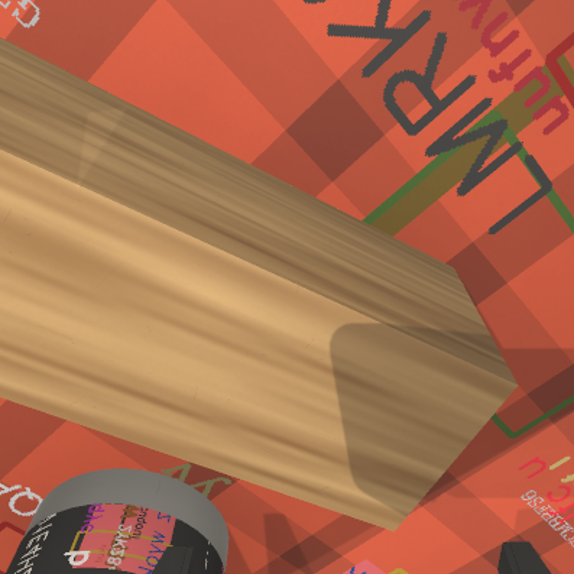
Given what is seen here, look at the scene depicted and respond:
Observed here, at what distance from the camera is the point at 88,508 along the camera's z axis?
176mm

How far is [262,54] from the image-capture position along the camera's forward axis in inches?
5.26

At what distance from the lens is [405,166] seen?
144 millimetres

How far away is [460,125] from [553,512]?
0.478ft

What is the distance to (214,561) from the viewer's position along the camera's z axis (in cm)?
18.3

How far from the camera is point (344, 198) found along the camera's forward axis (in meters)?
0.148

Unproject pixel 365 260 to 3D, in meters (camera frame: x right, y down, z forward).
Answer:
(0.017, -0.006, 0.126)

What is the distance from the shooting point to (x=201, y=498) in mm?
194

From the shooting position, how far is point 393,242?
149 mm

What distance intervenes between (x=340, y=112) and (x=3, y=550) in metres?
0.191

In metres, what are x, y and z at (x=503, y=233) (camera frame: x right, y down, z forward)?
(0.058, -0.014, 0.151)

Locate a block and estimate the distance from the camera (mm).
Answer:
(187,294), 100 mm

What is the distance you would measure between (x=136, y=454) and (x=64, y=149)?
0.385 ft

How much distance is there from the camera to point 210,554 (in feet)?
0.598
